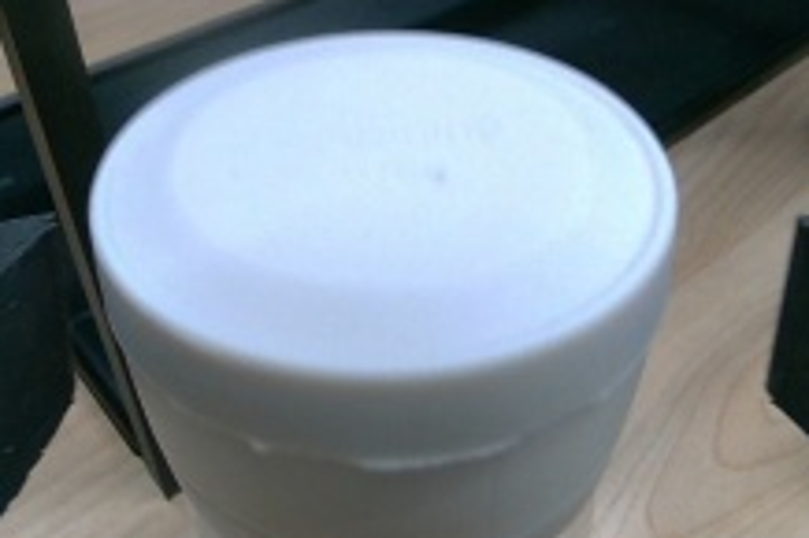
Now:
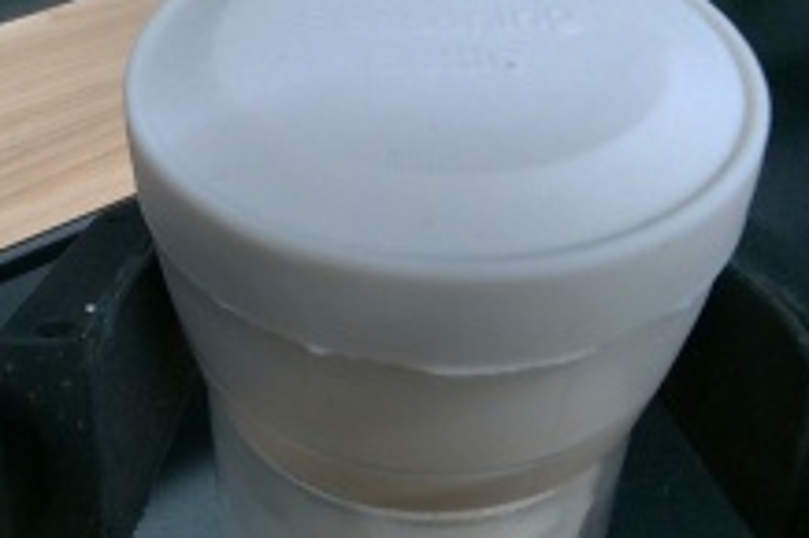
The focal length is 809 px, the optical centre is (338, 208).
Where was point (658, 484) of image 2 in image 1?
hidden
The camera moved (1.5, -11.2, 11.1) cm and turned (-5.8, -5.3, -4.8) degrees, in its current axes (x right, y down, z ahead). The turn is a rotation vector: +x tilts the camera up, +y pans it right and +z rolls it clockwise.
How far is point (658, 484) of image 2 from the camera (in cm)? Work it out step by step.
Same point in image 1: hidden, so can't triangulate
Estimated depth ≈ 18.4 cm
